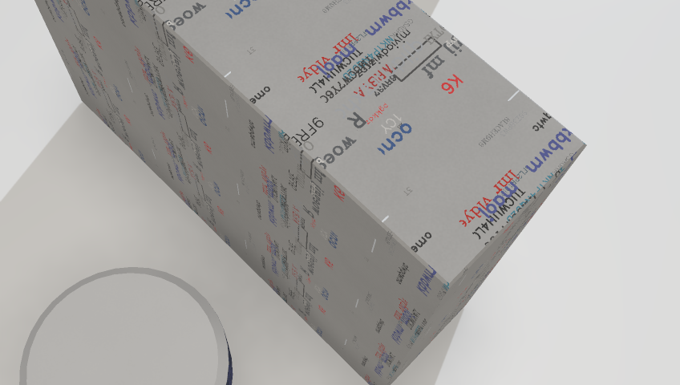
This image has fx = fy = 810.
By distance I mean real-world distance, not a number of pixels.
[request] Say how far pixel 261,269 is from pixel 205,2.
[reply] 159 mm.
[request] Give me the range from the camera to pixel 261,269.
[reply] 370 mm.
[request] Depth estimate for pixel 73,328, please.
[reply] 337 mm.
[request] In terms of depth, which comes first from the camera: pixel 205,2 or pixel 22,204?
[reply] Pixel 205,2.
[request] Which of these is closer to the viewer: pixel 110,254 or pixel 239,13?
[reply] Pixel 239,13.
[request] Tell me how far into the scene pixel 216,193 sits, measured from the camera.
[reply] 335 mm.
